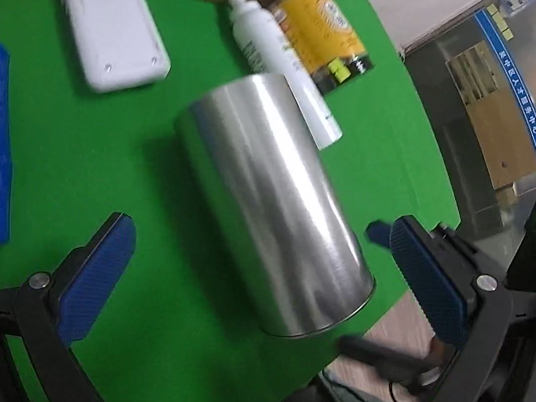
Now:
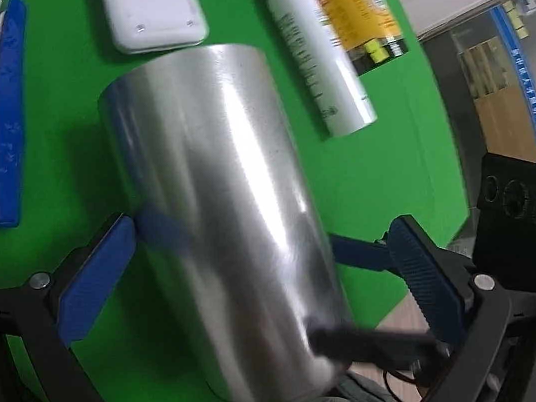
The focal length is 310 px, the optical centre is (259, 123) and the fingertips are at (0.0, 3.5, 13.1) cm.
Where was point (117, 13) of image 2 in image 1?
[88, 54]
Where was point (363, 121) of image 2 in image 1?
[329, 138]
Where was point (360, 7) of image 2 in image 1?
[322, 29]
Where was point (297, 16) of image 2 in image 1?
[259, 43]
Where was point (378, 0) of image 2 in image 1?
[339, 20]
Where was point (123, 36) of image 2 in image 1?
[94, 75]
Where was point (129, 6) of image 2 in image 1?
[98, 47]
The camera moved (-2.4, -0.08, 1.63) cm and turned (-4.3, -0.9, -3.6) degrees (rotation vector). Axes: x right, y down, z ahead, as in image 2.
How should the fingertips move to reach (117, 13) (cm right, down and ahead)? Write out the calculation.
In image 1: (88, 54)
Lens distortion: too large to triangulate
Depth by eye ~ 16.6 cm
Right of the camera ~ -8.6 cm
Down from the camera ~ -6.7 cm
From the fingertips = (right, down, depth) - fingertips = (-8.6, -6.7, 16.6) - (0.0, 3.5, 13.1) = (-8.6, -10.2, 3.5) cm
Is that point where the fingertips would close? no
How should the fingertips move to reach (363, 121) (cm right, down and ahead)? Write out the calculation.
In image 1: (329, 138)
Lens distortion: too large to triangulate
Depth by eye ~ 27.0 cm
Right of the camera ~ 9.4 cm
Down from the camera ~ -0.2 cm
From the fingertips = (right, down, depth) - fingertips = (9.4, -0.2, 27.0) - (0.0, 3.5, 13.1) = (9.4, -3.7, 13.9) cm
Is that point where the fingertips would close? no
